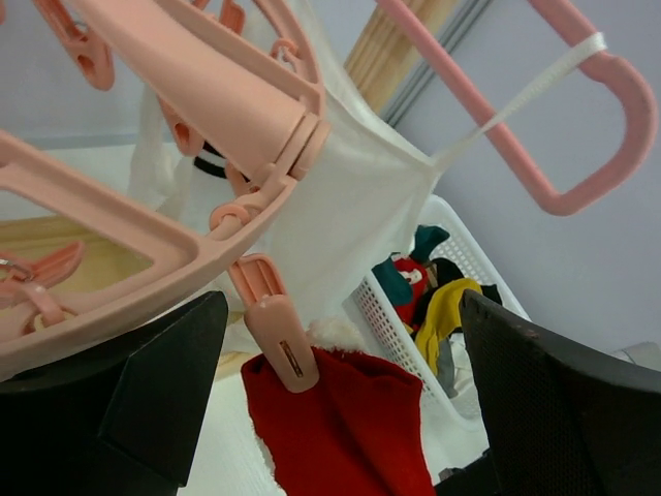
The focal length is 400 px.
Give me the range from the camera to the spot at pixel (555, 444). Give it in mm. 81 mm
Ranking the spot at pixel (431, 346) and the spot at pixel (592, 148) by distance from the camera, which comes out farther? The spot at pixel (592, 148)
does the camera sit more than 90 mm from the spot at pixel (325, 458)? Yep
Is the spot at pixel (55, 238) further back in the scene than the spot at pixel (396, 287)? Nope
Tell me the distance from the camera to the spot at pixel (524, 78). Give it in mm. 763 mm
